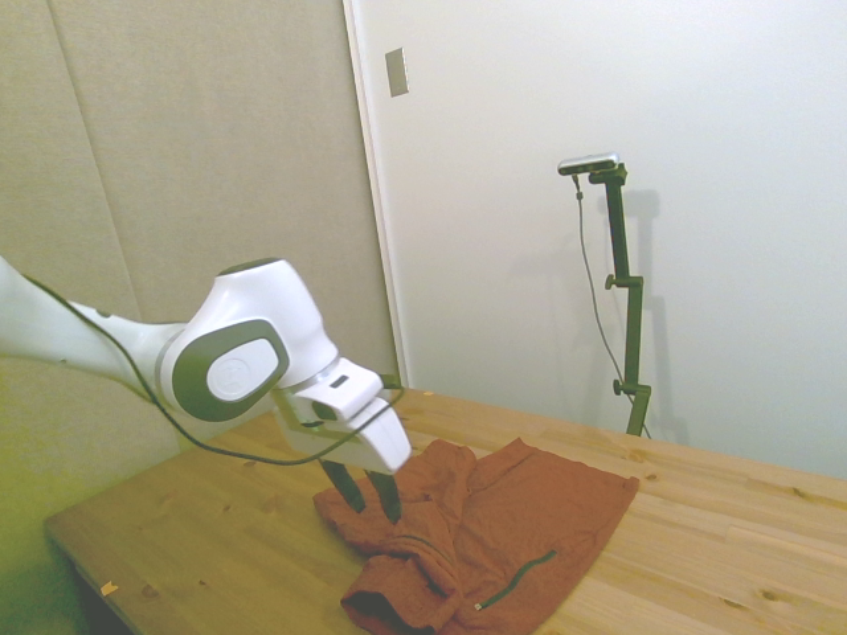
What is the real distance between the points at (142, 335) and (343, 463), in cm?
28.5
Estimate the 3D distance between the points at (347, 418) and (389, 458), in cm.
6.3
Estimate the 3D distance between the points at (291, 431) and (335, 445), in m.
0.083
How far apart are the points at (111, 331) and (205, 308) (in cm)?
10.0
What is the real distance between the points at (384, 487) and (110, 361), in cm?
32.7
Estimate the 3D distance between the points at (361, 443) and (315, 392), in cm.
7.8
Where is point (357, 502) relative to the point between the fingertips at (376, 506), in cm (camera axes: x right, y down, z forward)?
-2.6, 0.0, 1.5
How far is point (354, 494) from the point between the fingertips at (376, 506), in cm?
3.4
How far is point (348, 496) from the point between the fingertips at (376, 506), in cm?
3.9
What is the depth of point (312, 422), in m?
0.593
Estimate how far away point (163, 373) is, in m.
0.496
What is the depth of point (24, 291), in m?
0.413
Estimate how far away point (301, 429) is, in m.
0.645
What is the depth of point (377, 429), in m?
0.553
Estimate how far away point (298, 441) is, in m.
0.665
